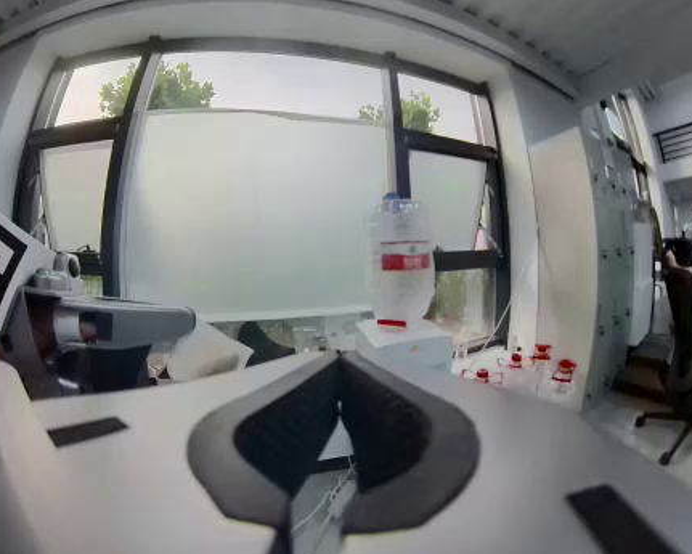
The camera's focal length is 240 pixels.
* **pixel <498, 374> distance from lens (meters):** 1.139
* **range pixel <230, 42> to pixel <506, 129> (meters):** 2.070
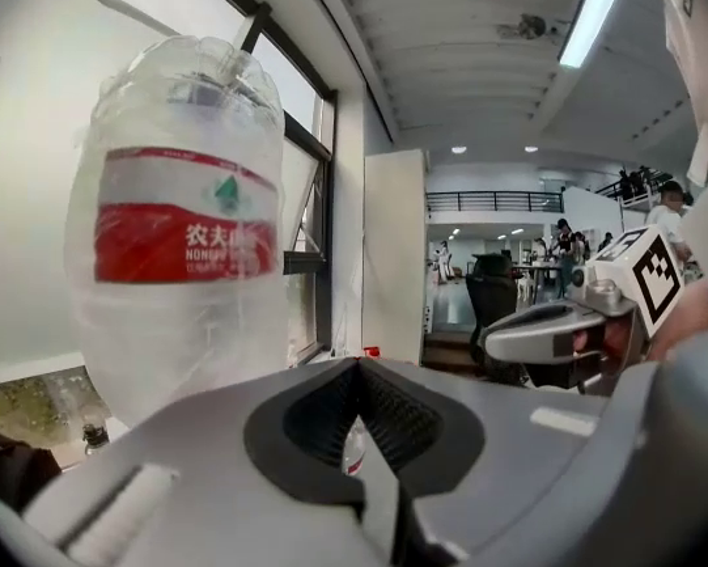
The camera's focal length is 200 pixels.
* **pixel <304, 232> distance from lens (meters):** 1.415
* **range pixel <304, 232> to pixel <187, 252> (meters):** 1.369
